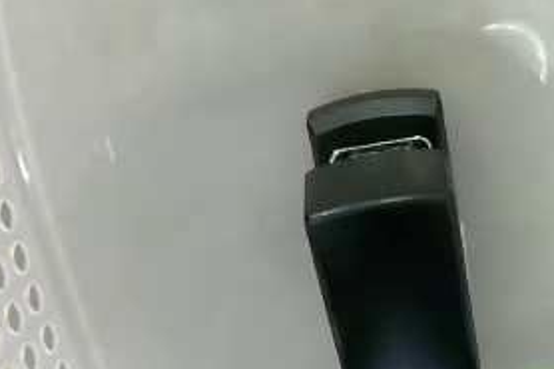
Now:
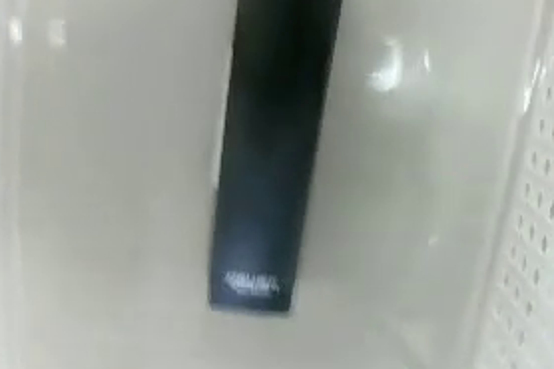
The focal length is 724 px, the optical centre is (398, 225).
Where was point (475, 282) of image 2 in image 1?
out of view
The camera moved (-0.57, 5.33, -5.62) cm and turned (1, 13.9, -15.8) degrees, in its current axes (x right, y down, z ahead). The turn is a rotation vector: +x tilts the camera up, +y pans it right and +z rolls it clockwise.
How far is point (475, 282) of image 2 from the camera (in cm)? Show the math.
In image 1: out of view, so can't triangulate
Estimated depth ≈ 27.9 cm
